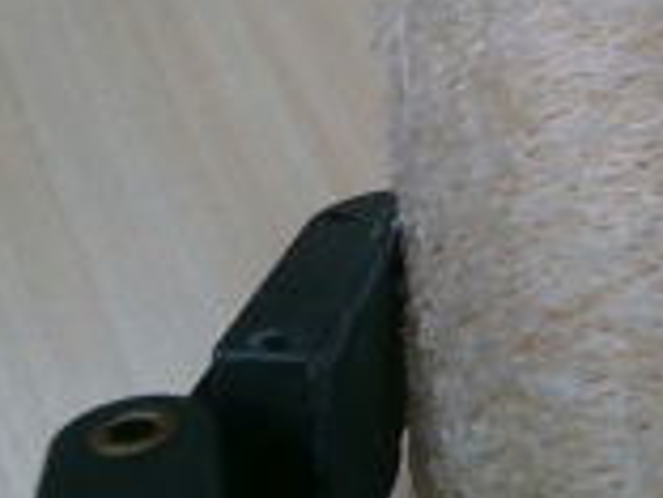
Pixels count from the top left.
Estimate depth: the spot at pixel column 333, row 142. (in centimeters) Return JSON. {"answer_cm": 16.8}
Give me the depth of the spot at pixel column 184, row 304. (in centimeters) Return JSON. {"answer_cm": 16.1}
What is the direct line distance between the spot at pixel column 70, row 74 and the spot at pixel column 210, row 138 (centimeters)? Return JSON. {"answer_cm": 3.4}
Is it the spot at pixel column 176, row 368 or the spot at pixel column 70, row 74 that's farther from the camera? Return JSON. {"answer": "spot at pixel column 70, row 74"}
